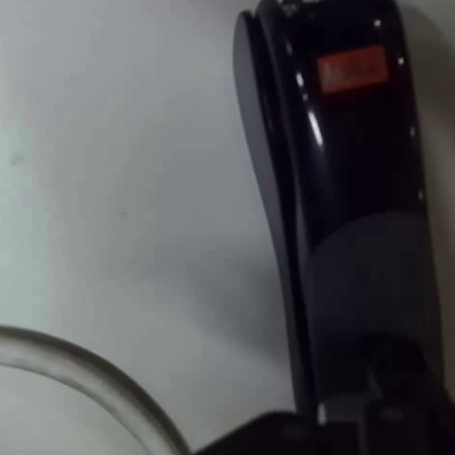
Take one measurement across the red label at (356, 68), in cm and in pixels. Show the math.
Real size: about 1.6 cm
Edges: (319, 76), (387, 63)
Apparent size = sqrt((387 - 319)^2 + (76 - 63)^2) = 69 px
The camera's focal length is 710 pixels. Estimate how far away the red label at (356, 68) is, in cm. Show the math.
Distance from the camera = focal length * real size / apparent size = 710 * 1.6 / 69 = 16.5 cm
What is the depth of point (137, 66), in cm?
18.3
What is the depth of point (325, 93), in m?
0.155
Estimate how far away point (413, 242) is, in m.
0.165
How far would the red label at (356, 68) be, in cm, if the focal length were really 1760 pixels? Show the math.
Distance from the camera = focal length * real size / apparent size = 1760 * 1.6 / 69 = 40.8 cm
